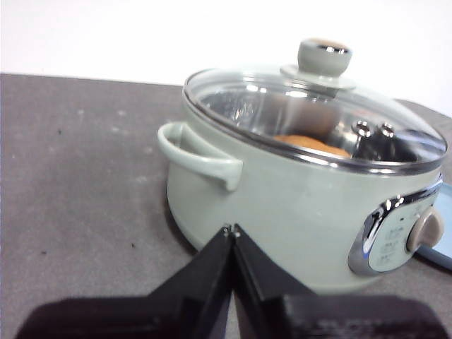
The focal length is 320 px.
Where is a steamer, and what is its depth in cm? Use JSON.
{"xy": [282, 205], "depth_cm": 22.1}
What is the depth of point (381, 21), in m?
0.92
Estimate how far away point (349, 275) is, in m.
0.24
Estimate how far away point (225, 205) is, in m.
0.24
